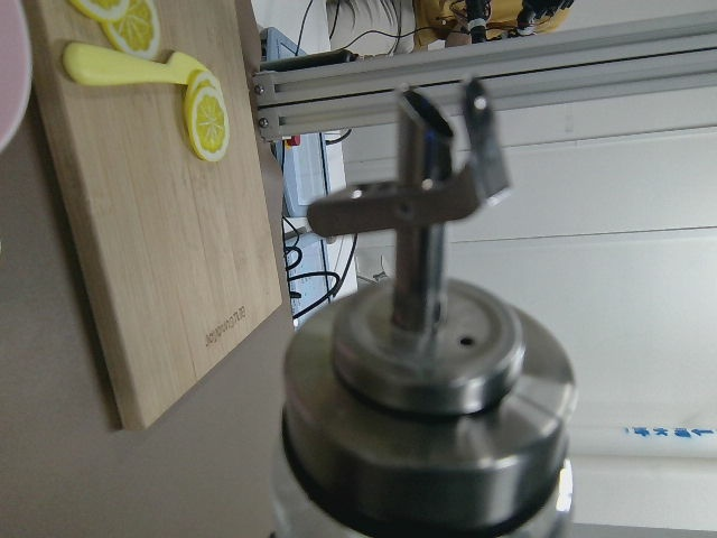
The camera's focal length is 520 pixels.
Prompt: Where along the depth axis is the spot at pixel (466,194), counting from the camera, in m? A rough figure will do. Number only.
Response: 0.15

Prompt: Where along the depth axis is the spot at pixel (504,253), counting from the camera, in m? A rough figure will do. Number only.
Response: 2.50

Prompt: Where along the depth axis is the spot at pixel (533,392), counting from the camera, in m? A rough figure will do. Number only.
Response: 0.16

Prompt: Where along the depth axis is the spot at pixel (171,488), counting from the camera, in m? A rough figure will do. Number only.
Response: 0.38

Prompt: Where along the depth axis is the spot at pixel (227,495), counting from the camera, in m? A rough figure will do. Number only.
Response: 0.45

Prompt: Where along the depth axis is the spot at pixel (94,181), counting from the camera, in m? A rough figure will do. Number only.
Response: 0.29

